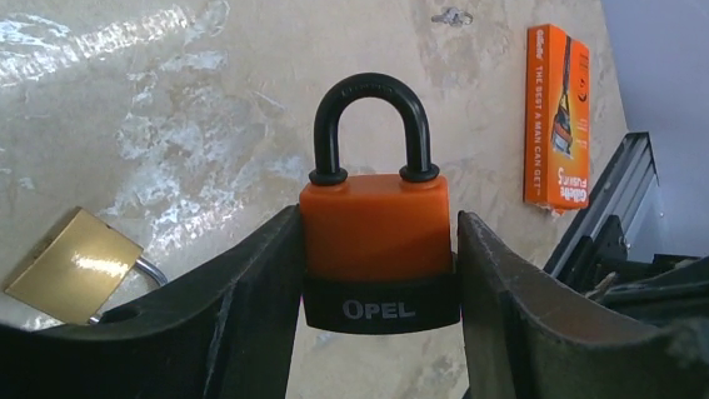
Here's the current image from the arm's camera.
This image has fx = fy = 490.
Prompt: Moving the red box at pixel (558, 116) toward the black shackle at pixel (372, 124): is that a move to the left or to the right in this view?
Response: left

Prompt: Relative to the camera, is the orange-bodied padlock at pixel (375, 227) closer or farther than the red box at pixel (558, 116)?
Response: closer

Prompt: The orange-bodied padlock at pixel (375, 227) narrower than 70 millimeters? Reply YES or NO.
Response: YES

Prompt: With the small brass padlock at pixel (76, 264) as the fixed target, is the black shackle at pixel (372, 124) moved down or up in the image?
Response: down

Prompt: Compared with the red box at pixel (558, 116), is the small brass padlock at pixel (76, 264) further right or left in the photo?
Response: left

